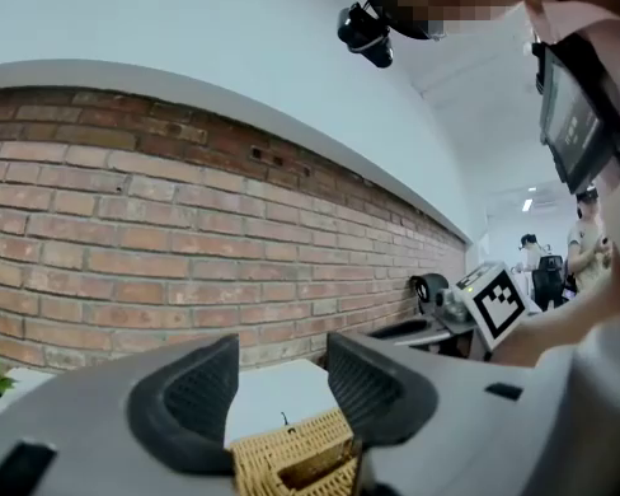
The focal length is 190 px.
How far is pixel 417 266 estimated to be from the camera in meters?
1.170

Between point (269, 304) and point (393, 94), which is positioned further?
point (393, 94)

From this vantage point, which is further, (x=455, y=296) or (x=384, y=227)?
(x=384, y=227)

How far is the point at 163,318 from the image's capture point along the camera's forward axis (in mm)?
337

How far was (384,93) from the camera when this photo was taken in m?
0.866

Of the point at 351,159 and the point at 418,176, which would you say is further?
the point at 418,176

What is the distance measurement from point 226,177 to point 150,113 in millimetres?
272

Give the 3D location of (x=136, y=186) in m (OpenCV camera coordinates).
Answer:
(-0.383, -0.139, 0.314)

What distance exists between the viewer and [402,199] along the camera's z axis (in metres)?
1.104

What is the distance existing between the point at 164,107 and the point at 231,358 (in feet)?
1.966

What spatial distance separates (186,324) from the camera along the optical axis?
1.207ft

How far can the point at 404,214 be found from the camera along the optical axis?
1105mm

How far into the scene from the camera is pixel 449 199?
4.707ft

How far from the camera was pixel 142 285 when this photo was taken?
1.036 feet

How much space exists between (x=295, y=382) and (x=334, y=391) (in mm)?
412

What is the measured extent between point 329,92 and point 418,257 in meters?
1.076

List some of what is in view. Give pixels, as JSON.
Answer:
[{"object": "box", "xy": [294, 480]}]

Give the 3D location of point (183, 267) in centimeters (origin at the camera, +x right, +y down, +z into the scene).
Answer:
(-28.4, 4.7, 37.7)
